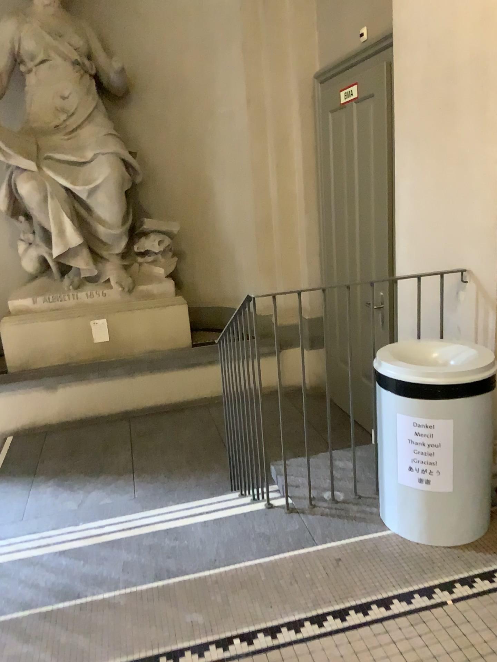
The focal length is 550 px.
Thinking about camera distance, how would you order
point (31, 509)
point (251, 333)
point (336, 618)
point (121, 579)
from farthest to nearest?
point (31, 509), point (251, 333), point (121, 579), point (336, 618)

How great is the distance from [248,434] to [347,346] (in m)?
2.05

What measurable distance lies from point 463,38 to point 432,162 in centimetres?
51

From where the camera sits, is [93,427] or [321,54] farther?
[93,427]

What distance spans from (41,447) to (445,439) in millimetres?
3467

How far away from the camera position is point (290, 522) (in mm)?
2389

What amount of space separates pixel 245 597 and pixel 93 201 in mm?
3531

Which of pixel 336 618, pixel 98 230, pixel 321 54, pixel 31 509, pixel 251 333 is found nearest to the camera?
pixel 336 618

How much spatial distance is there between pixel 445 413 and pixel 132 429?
3.18m

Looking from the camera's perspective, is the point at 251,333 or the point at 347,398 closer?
the point at 251,333

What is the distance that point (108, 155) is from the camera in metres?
4.62

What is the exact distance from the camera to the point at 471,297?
7.85 ft

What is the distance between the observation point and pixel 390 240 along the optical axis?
3.36 metres

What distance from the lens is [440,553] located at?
6.98ft

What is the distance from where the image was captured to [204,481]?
370 centimetres

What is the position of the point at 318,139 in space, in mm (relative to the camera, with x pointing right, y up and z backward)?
(557, 1532, -4461)

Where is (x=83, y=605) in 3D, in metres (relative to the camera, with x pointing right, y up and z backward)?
(-0.60, -1.00, -2.00)

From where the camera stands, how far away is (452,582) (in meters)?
1.96

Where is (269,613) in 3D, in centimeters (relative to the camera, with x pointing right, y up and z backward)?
(7, -97, -189)

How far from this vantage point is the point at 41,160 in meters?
4.45

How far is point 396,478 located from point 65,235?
11.8 feet

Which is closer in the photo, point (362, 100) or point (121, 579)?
point (121, 579)

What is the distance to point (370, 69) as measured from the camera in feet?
11.4
